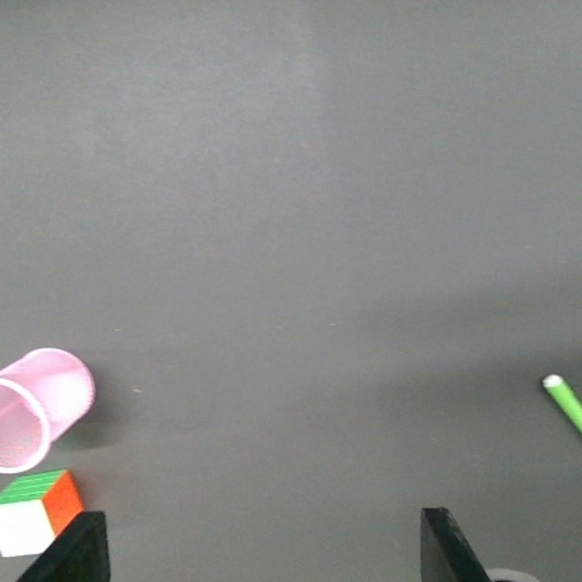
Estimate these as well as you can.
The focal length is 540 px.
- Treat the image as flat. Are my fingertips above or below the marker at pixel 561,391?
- below
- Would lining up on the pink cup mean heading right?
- no
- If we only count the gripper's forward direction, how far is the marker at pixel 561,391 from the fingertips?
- 33.9 cm
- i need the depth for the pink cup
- 51.6 cm
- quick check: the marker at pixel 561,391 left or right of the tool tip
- right
